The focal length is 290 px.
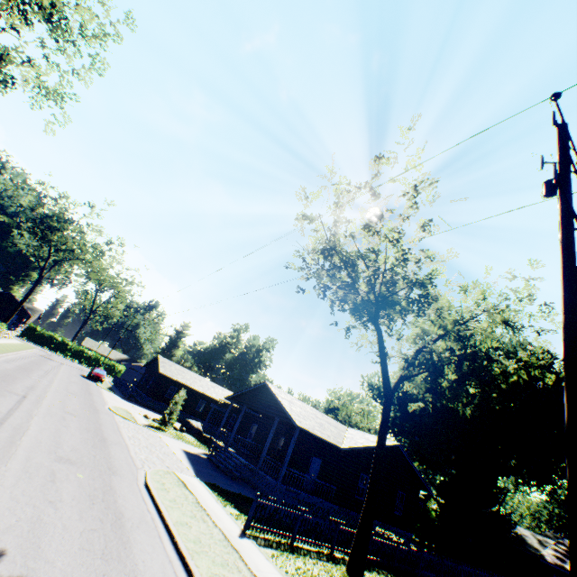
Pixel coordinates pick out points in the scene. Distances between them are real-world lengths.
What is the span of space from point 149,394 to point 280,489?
28.7 metres

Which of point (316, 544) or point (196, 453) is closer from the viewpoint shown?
point (316, 544)

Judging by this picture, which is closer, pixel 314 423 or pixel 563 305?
pixel 563 305

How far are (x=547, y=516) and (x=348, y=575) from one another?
76.9 metres

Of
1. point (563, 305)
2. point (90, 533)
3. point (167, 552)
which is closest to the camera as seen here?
point (563, 305)

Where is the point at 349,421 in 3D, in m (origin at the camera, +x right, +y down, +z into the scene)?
(15.93, 34.80, 75.50)

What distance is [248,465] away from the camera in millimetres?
19875

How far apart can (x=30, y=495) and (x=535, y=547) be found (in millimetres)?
49562

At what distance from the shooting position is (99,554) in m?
5.98

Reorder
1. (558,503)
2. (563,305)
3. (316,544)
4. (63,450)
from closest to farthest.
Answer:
(563,305)
(63,450)
(316,544)
(558,503)

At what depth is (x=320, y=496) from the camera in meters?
20.4

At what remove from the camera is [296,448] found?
24578mm

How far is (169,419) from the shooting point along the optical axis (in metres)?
25.9

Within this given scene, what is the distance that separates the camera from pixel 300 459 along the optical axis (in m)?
23.6

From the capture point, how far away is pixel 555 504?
190ft

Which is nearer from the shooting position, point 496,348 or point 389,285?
point 389,285

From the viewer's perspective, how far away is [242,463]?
20.1m

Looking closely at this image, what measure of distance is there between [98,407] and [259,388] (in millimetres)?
12263

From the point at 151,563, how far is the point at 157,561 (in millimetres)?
225

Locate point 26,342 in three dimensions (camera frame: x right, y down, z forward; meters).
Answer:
(-46.75, 9.58, 51.50)

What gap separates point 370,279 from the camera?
14195 mm

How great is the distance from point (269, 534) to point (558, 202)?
14.5m

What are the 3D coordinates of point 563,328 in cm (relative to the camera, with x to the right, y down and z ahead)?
(437, 64, 460)
